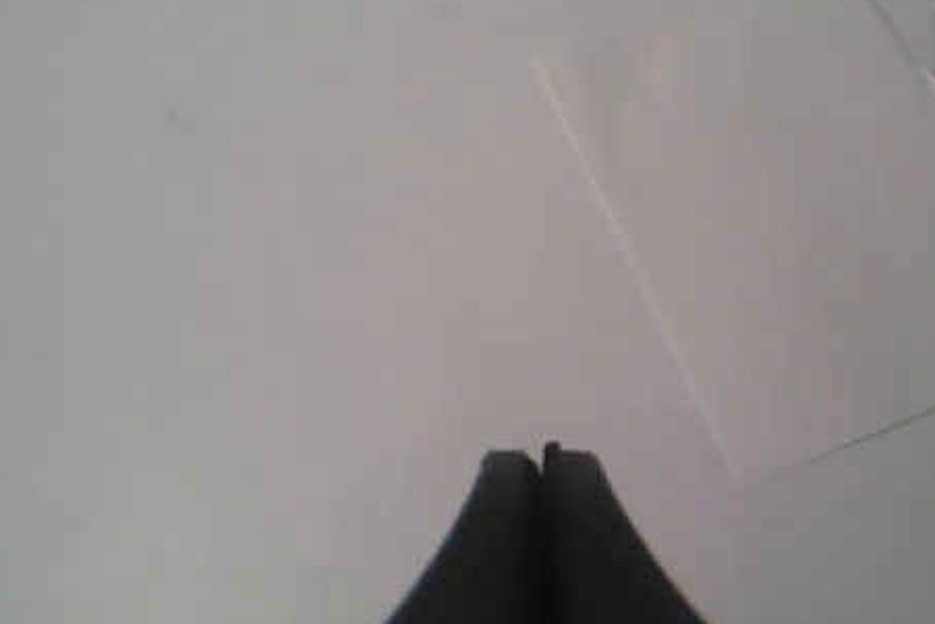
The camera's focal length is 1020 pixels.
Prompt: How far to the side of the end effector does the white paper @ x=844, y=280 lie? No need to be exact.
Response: 3 inches right

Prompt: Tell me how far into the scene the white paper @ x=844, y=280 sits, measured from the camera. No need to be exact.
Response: 11 inches

